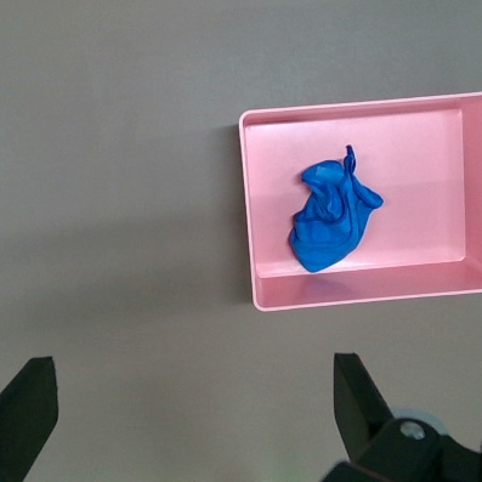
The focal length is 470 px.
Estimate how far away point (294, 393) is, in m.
0.686
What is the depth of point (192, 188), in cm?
64.7
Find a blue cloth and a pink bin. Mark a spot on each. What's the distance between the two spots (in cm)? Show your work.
Blue cloth: pixel (329, 226), depth ≈ 62.0 cm
Pink bin: pixel (437, 157), depth ≈ 64.3 cm
Offset in the image plane ≈ 18.0 cm
Depth offset = 64.3 - 62.0 = 2.3 cm
Straight-line distance = √(offset in the image plane² + depth offset²) = √(18.0² + 2.3²) = 18.1 cm
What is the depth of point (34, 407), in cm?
13.2
